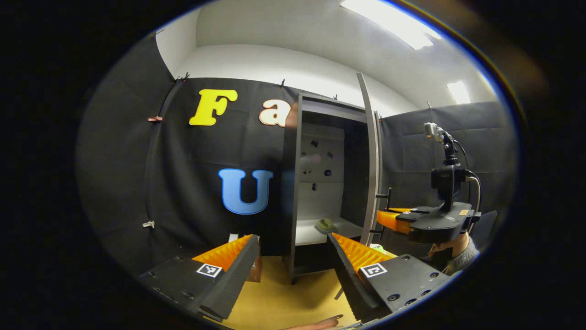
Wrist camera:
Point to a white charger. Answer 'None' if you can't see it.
None
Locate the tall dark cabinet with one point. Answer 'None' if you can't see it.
(293, 183)
